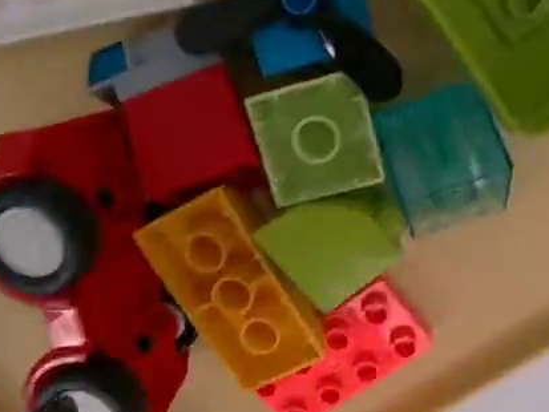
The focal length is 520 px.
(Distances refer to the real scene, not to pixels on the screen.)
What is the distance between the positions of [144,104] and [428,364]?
5.22 inches

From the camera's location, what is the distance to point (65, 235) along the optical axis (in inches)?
4.98

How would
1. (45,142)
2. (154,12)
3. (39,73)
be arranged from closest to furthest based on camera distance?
(45,142) → (154,12) → (39,73)

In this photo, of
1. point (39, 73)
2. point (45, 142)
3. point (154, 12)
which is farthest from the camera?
point (39, 73)

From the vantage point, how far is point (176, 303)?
179 mm

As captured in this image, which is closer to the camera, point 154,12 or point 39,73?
point 154,12

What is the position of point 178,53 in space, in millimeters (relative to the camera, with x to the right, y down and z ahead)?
(-27, -43, 153)

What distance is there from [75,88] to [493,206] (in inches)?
5.46

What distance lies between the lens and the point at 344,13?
0.452 ft

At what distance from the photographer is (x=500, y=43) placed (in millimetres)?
130

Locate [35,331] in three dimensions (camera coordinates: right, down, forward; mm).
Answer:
(-91, 49, 208)

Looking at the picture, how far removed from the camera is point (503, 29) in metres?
0.130

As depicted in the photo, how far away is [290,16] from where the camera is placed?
136 mm

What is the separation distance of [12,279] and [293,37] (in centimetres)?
9.3

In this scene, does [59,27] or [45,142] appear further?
[59,27]

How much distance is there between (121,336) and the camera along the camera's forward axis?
0.153m

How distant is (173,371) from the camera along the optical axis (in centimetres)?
17.1

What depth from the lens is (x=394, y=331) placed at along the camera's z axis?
0.571ft

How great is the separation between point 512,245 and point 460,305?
0.028 metres

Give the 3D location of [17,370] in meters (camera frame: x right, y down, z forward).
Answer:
(-0.101, 0.066, 0.214)

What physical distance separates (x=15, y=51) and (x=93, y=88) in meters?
0.037

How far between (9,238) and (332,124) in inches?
3.34

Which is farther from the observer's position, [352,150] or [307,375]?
[307,375]
